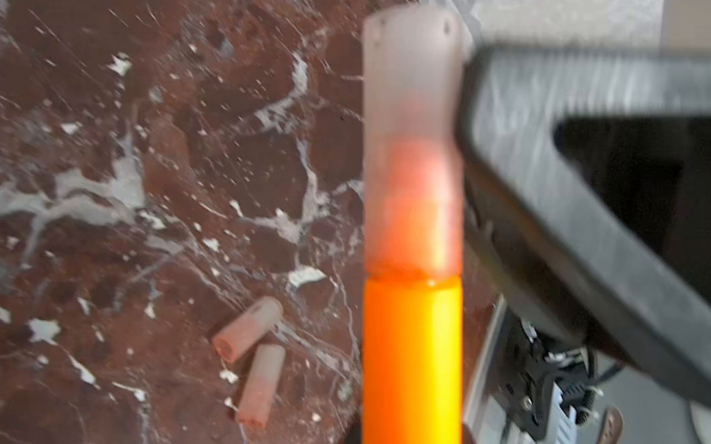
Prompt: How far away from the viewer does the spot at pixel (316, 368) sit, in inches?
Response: The spot at pixel (316, 368) sits about 11.0 inches away.

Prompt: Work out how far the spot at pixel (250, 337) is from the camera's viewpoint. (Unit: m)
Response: The depth is 0.249 meters.

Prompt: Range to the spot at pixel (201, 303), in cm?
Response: The spot at pixel (201, 303) sits about 25.4 centimeters away.

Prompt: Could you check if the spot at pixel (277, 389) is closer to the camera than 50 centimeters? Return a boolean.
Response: true

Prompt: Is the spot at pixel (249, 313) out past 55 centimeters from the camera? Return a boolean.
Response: false

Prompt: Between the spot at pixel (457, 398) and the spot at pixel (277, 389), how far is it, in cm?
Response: approx 21.1 centimeters

